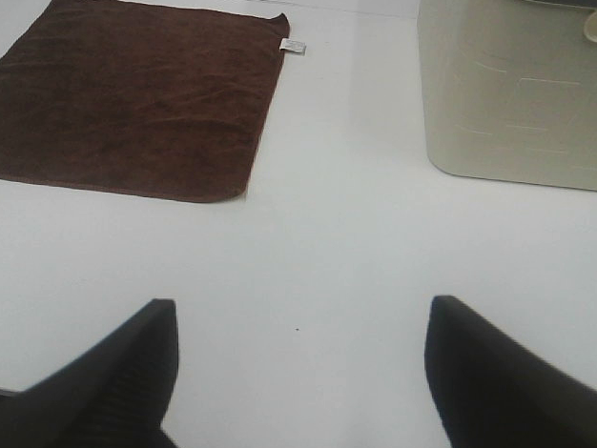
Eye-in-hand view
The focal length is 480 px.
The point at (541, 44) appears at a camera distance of 33.4 centimeters.
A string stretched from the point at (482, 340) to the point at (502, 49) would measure 31.3 centimeters.
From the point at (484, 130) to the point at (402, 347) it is 20.0 centimeters.
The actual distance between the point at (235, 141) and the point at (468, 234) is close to 24.9 centimeters.
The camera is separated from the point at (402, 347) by 36.6 centimeters.
